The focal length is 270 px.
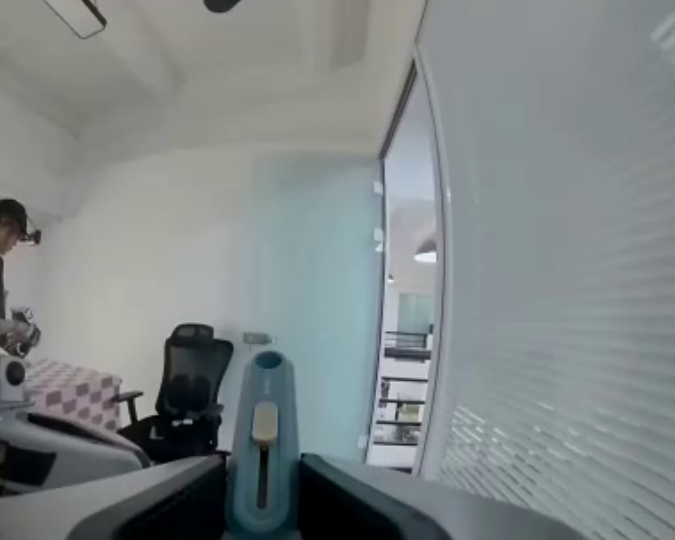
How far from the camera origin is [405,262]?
3859 mm

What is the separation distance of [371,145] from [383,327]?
133.6cm

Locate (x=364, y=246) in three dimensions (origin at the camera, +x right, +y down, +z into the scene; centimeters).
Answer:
(18.1, -15.7, 187.6)

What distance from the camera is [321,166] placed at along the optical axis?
6.488 ft

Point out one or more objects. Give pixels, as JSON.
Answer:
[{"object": "utility knife", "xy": [262, 448]}]

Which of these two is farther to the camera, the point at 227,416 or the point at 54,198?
the point at 54,198

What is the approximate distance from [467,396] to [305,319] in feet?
4.01

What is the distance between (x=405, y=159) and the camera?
1937 mm

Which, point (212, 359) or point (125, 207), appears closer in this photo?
point (212, 359)

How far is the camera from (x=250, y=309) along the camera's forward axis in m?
1.74

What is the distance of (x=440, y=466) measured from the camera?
691mm

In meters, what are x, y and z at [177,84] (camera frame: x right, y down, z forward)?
(-1.437, -1.934, 2.187)

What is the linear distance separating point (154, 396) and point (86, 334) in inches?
34.74

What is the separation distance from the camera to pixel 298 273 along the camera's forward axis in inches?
71.20

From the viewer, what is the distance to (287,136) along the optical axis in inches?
81.71

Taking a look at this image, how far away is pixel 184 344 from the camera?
1.57m

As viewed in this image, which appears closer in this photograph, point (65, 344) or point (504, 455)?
point (504, 455)

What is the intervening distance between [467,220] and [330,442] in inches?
61.81
